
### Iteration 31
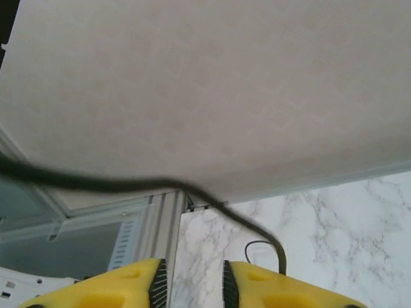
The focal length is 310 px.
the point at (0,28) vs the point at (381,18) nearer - The point at (0,28)
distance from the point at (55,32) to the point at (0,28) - 39.0 centimetres

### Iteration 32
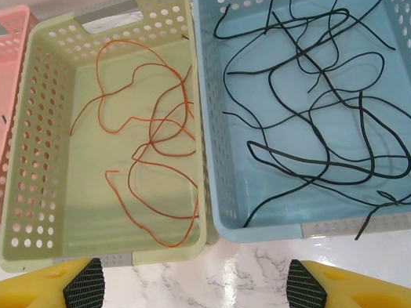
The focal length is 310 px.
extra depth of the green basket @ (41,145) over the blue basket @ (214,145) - 8.5 centimetres
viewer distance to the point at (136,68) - 41.4 centimetres
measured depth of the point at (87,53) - 42.0 centimetres
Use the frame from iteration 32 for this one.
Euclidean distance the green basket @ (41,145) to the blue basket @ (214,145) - 22.1 centimetres
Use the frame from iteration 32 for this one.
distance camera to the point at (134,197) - 35.8 centimetres
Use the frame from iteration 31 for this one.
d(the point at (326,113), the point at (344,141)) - 7.2 centimetres
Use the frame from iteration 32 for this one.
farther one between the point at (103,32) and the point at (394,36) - The point at (103,32)
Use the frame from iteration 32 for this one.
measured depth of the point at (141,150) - 37.5 centimetres
